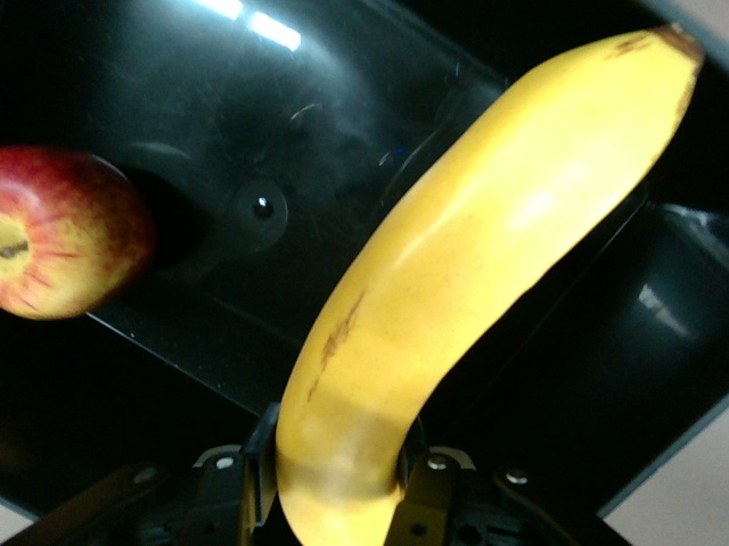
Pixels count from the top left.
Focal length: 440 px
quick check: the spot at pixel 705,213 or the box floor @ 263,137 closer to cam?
the spot at pixel 705,213
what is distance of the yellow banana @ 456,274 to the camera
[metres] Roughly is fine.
0.10 m
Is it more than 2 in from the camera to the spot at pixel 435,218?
yes
